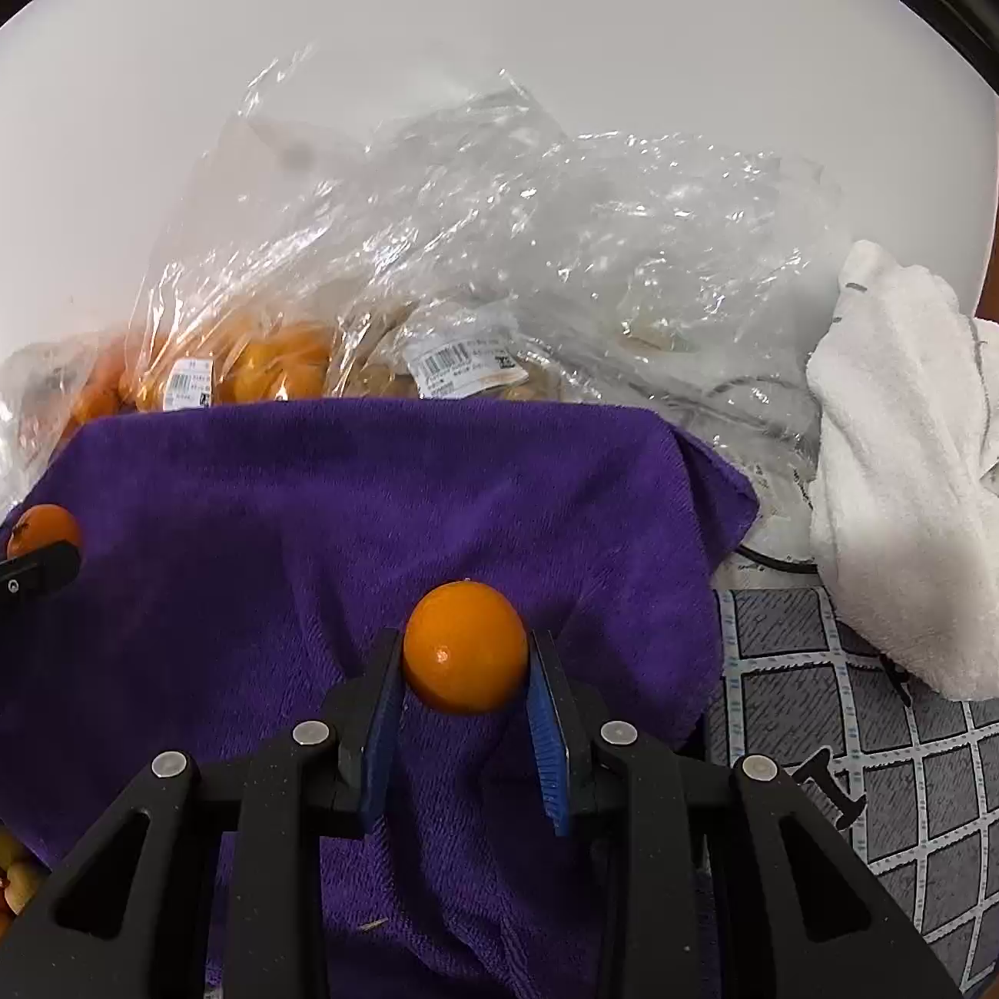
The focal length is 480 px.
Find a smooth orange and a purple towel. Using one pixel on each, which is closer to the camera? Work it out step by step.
Smooth orange: at (465, 639), depth ≈ 10.1 cm
Purple towel: at (252, 542), depth ≈ 18.8 cm
Compare the depths: 10.1 < 18.8
Answer: smooth orange
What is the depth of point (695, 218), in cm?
18.3
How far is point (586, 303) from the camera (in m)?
0.22
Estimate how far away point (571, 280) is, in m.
0.22
